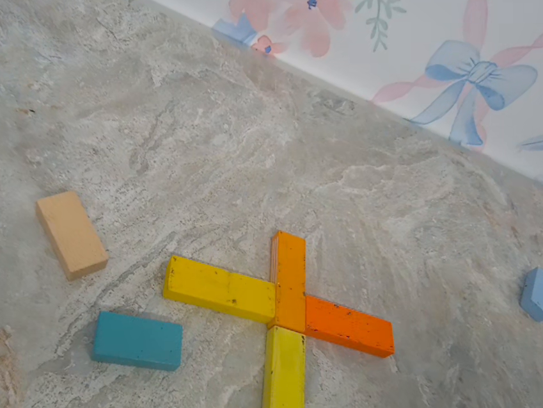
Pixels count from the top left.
From the camera's viewpoint, the farther of the point at (272,44) and the point at (118,54) is the point at (272,44).
The point at (93,205) and the point at (118,54) are 171 mm apart.
Given the point at (501,21) and the point at (481,398), the farther one from the lens is the point at (501,21).
The segment joining the point at (481,398) and the point at (320,374) has a length of 178 mm.
Weighing the point at (86,63) against the point at (320,374) for camera distance, the nearer is the point at (320,374).
The scene depth at the point at (93,205) is 327 mm.
The point at (272,44) lies at a distance from the point at (501,21) of about 261 mm.
